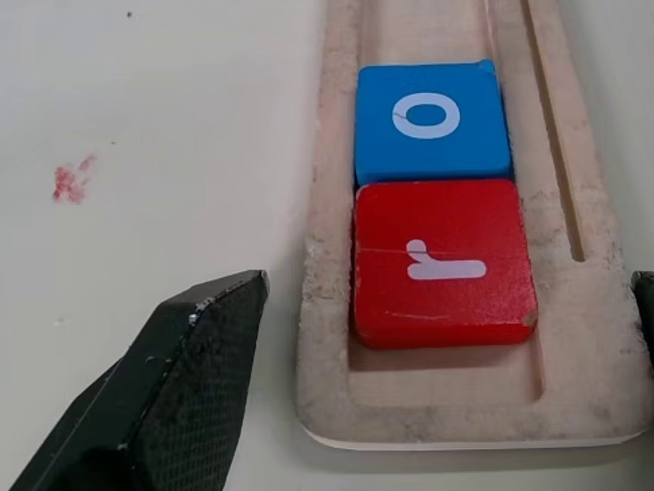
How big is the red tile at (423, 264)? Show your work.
Physical size ≈ 2.9 cm
Edge pixels: (354, 267), (527, 260)
Size in pixels = sqrt((527 - 354)^2 + (267 - 260)^2) = 173 px
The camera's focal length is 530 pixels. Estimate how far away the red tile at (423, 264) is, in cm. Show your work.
Depth = focal length * physical size / size in pixels = 530 * 2.9 / 173 = 8.9 cm
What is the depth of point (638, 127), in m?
0.114
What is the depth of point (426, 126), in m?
0.105
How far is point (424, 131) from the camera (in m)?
0.105
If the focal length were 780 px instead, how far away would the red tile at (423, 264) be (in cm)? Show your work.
Depth = focal length * physical size / size in pixels = 780 * 2.9 / 173 = 13.1 cm
